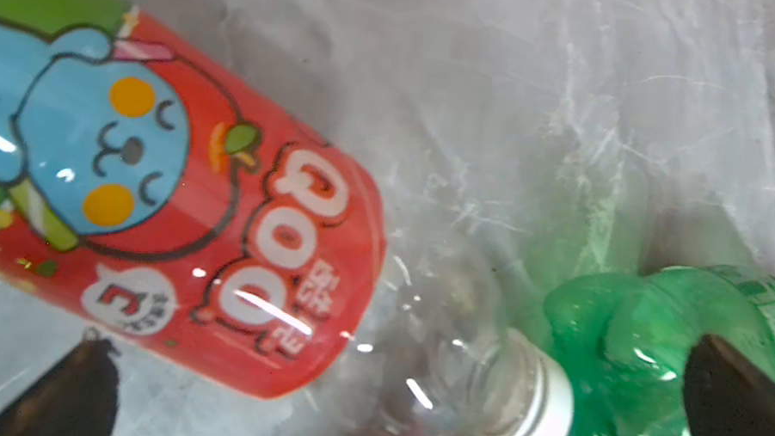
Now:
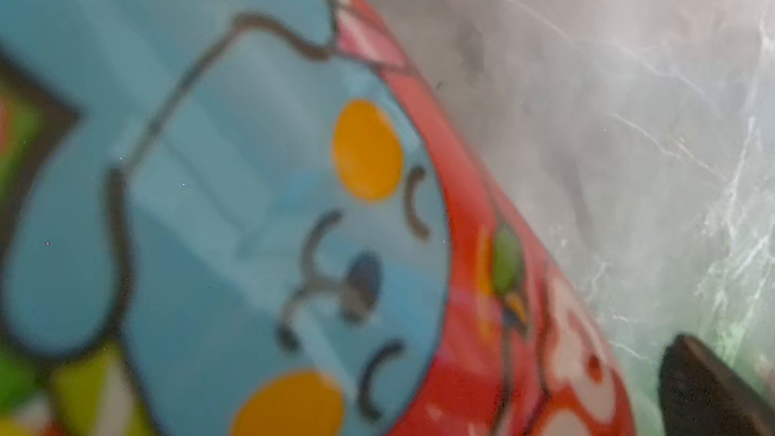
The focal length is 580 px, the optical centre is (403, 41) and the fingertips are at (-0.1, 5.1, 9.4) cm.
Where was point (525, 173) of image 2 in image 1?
[383, 108]
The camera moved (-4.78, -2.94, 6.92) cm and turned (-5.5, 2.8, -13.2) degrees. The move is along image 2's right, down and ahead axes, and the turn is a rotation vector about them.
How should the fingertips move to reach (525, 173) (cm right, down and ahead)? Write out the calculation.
Match in image 1: (383, 108)
Lens distortion: small
With the camera's turn undone = (383, 108) rotated by (5.5, -2.8, 13.2) degrees = (347, 43)
Parallax in x = 347 − 525 = -178 px
Pixels from centre = 347 − 403 = -56 px
Depth = (focal length × move right − pixels from centre × move ahead) / parallax = (580 × (-4.78) − (-56) × 6.92) / (-178) = (-2772.4 − (-387.52)) / (-178) = -2384.88 / (-178) = 13.4 cm
Right of the camera ≈ 2.8 cm
Down from the camera ≈ 2.8 cm
From the fingertips = (right, down, depth) − fingertips = (2.8, 2.8, 13.4) − (-0.1, 5.1, 9.4) = (2.9, -2.3, 4.0) cm
Between the fingers? no
